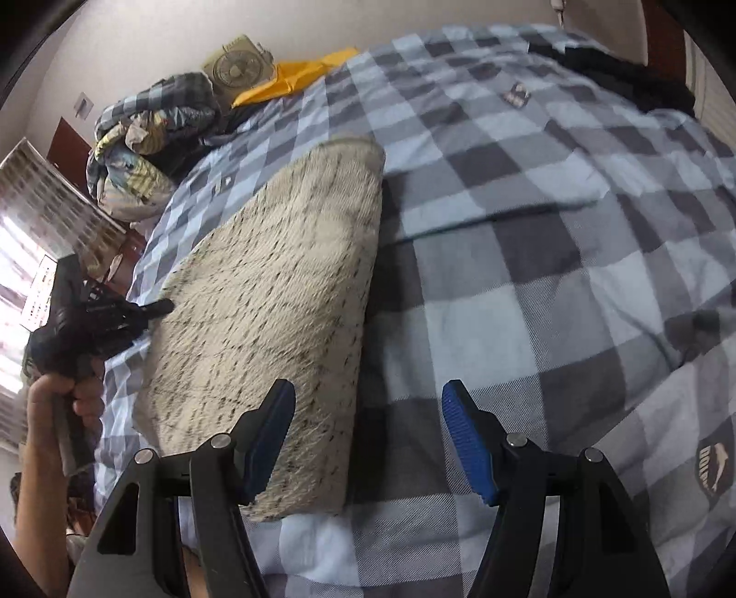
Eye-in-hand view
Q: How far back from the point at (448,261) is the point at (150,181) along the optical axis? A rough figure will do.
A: approx. 829 mm
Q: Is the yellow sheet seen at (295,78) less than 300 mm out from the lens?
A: no
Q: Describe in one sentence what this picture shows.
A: A beige, dark-flecked cushion-like object lies on a bed with a blue and grey checked sheet, with bundled fabric and a fan in the background and a hand holding a black device at the left.
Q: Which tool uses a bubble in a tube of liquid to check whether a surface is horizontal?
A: A spirit level
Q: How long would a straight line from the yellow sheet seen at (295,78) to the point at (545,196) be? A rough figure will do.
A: approx. 741 mm
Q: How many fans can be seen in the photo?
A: There is one fan.
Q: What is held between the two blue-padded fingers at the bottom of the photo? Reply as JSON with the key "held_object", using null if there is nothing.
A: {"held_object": null}
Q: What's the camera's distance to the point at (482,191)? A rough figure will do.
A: approx. 204 mm
